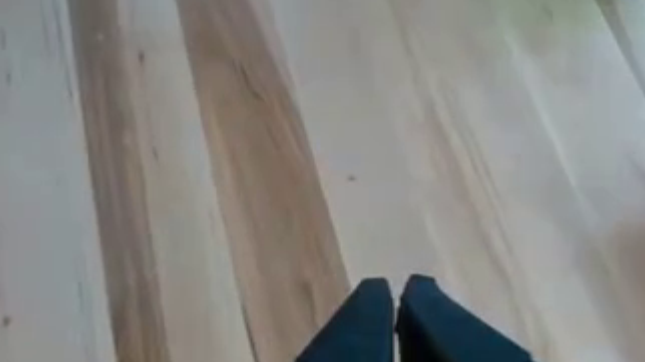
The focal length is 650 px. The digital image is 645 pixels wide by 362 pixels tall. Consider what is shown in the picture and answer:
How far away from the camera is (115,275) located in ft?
0.72

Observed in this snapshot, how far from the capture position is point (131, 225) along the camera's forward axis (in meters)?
0.23

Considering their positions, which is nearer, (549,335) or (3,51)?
(3,51)

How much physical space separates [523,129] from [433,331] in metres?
0.26

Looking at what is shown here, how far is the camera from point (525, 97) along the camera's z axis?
338 millimetres

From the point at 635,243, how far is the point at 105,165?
0.25m

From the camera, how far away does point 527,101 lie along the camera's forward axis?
33.7 cm

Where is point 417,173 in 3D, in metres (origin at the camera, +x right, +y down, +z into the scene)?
(0.042, -0.003, 0.288)

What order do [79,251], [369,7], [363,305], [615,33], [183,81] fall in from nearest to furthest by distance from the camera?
[363,305], [79,251], [183,81], [369,7], [615,33]

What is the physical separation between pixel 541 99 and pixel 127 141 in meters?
0.21

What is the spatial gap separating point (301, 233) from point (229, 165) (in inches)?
1.51

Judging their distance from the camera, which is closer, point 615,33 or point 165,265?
point 165,265

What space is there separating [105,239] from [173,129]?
52 millimetres

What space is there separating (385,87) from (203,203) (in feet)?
0.36

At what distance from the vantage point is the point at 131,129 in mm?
247

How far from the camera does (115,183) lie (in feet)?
0.77

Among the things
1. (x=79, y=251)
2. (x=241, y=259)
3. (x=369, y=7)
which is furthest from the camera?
(x=369, y=7)

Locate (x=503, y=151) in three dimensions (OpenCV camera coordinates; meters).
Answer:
(0.088, -0.014, 0.313)

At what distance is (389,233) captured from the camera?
0.876ft

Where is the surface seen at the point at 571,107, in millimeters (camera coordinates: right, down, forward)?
(135, -40, 347)

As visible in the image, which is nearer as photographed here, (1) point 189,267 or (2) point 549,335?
(1) point 189,267

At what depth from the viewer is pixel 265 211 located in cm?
25.1

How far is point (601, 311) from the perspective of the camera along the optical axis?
28.8cm
